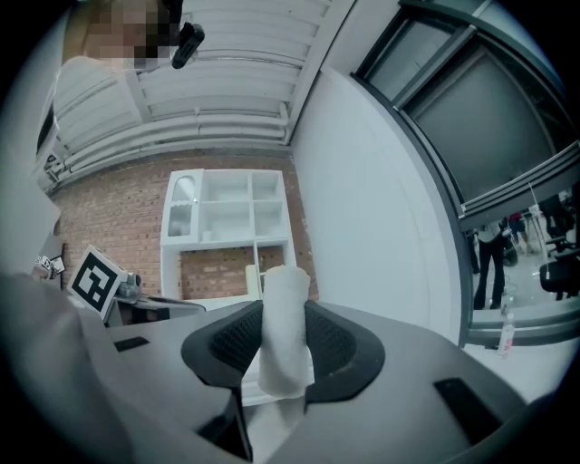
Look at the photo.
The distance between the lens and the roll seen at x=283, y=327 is 4 in.
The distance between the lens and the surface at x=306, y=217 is 58 in.
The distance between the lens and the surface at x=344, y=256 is 38 in.
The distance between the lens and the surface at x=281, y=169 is 64 in.
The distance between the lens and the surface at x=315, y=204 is 51 in.
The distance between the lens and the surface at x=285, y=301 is 4 in.
